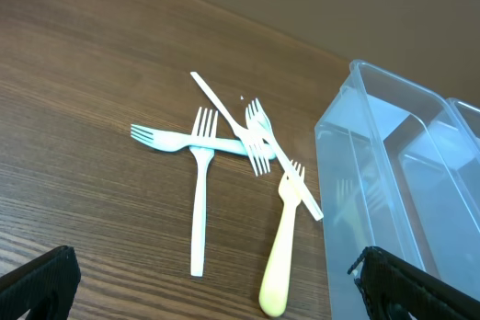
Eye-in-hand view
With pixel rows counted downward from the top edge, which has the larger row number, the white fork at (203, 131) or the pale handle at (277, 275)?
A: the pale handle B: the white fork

A

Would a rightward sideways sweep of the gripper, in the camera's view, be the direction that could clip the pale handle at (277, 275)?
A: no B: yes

B

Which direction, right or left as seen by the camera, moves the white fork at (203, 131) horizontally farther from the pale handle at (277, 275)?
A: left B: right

A

